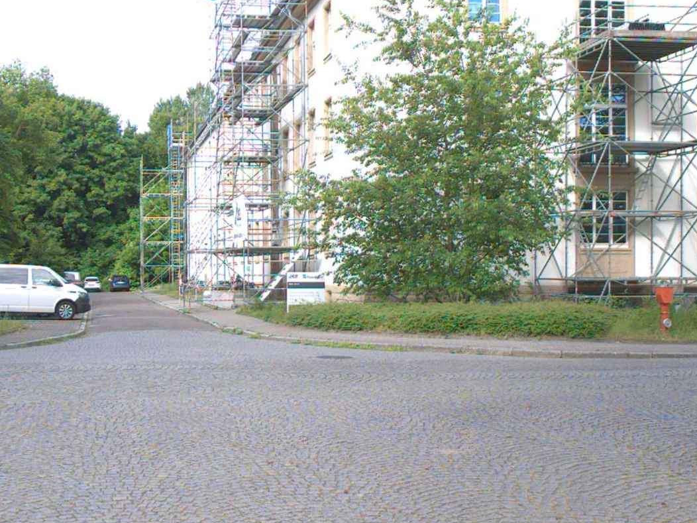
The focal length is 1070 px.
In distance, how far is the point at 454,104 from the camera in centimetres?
2953

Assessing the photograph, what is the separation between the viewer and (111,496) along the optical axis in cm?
735

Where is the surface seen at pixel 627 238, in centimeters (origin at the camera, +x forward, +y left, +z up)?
(3729, -946, 73)

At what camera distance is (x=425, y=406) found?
12.8 meters

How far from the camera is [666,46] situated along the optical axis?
34852mm

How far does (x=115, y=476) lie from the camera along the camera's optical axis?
26.5 feet

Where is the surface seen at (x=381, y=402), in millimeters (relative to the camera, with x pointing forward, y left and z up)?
(13173, -409, -1638)

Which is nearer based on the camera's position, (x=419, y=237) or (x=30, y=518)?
(x=30, y=518)

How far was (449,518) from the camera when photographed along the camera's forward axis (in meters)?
6.92

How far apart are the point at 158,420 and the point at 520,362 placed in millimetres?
9596

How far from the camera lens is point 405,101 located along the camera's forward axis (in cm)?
2971

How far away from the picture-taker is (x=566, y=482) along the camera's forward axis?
824 centimetres

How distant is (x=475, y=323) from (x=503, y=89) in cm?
762

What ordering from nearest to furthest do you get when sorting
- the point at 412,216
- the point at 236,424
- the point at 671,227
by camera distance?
the point at 236,424, the point at 412,216, the point at 671,227

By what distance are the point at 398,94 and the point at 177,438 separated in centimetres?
2021

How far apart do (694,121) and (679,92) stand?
1.12 metres

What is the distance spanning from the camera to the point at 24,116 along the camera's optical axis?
6549cm

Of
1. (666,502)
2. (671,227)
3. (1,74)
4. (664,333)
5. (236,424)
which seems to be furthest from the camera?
(1,74)

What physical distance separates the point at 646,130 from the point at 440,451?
29750 mm

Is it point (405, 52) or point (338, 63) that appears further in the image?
point (338, 63)

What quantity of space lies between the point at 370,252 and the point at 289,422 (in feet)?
65.8

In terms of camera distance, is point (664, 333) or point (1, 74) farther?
point (1, 74)

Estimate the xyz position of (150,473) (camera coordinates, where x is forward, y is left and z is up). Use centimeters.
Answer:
(825, 154, -158)
